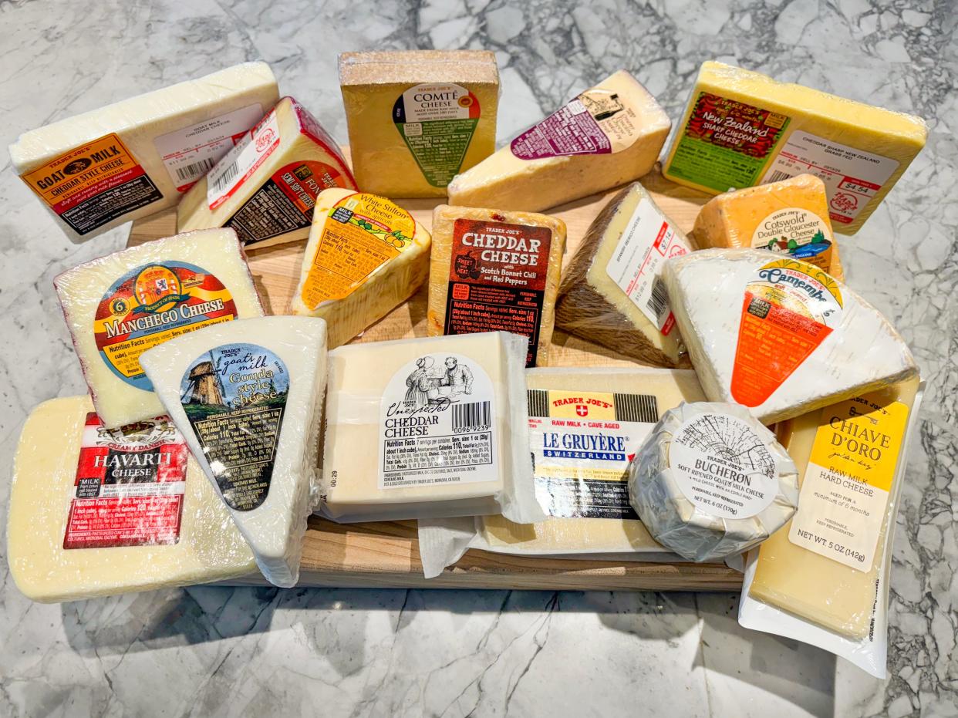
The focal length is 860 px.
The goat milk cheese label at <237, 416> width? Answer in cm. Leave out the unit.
4.4
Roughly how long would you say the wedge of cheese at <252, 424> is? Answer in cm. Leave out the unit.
12.8
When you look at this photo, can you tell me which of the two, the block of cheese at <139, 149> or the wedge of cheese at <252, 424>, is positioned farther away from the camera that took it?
block of cheese
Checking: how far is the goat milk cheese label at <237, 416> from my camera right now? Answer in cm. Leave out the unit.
40.5
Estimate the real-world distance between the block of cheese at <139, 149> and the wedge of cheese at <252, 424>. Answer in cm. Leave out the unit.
19.7
